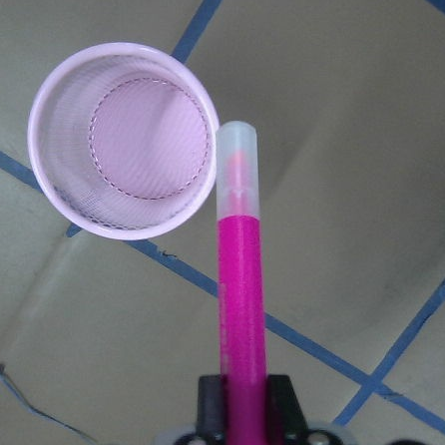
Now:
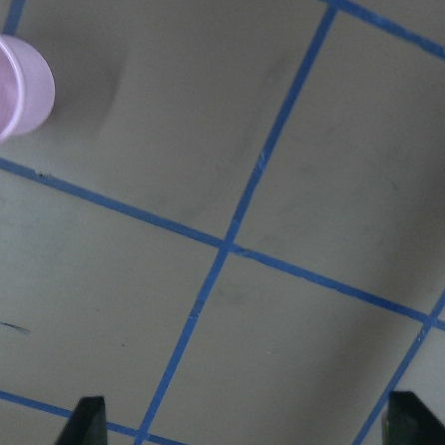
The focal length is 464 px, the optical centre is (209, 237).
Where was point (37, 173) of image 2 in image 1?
[159, 251]
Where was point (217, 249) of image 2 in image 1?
[359, 386]
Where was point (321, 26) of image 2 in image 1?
out of view
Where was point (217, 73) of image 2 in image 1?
[416, 172]
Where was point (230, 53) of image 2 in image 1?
[440, 151]
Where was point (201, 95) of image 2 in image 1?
[389, 194]
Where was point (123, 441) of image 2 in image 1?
out of view
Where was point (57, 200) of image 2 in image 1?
[175, 288]
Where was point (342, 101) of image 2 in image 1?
out of view
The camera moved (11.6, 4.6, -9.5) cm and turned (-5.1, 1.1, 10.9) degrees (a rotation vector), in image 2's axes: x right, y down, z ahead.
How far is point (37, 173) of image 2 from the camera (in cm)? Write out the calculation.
In image 1: (159, 251)
Lens distortion: small
With the camera's turn undone = (159, 251) rotated by (5.1, -1.1, -10.9) degrees = (150, 220)
Parallax in x = 150 − 37 = 113 px
Pixels from centre = 150 − 209 = -59 px
Depth = (focal length × move right − pixels from centre × move ahead) ÷ parallax = (464 × 11.6 − (-59) × (-9.5)) ÷ 113 = (5382.4 − 560.5) ÷ 113 = 4821.9 ÷ 113 = 42.7 cm
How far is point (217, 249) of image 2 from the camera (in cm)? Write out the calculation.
In image 1: (359, 386)
Lens distortion: small
With the camera's turn undone = (359, 386) rotated by (5.1, -1.1, -10.9) degrees = (367, 312)
Parallax in x = 367 − 217 = 150 px
Pixels from centre = 367 − 209 = 158 px
Depth = (focal length × move right − pixels from centre × move ahead) ÷ parallax = (464 × 11.6 − 158 × (-9.5)) ÷ 150 = (5382.4 − (-1501)) ÷ 150 = 6883.4 ÷ 150 = 45.9 cm
